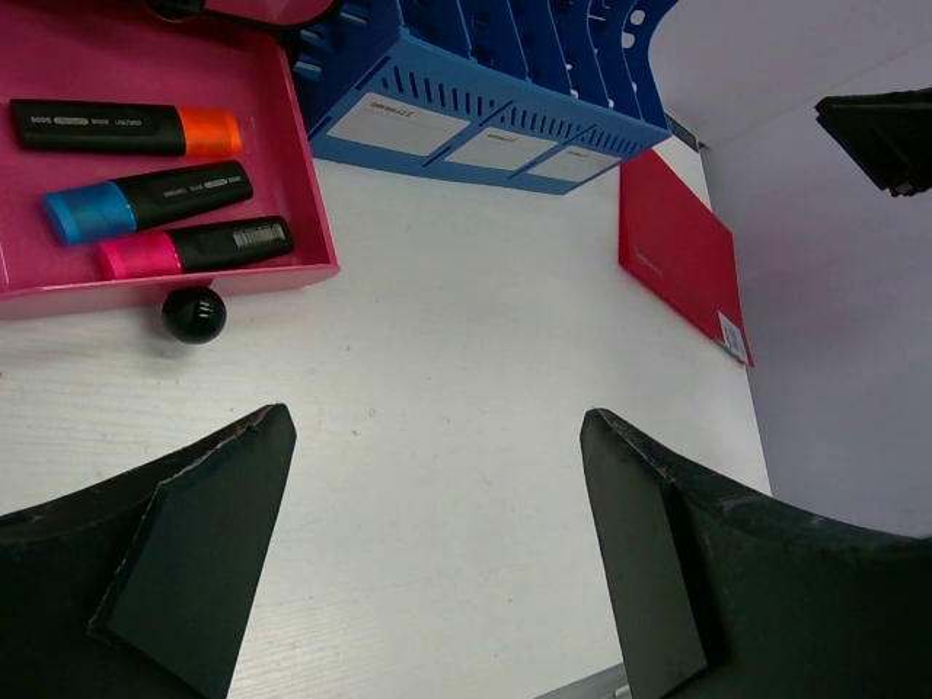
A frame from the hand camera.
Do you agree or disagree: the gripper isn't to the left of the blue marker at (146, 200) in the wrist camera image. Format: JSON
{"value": "agree"}
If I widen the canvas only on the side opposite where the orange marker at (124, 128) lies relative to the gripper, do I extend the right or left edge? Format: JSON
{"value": "right"}
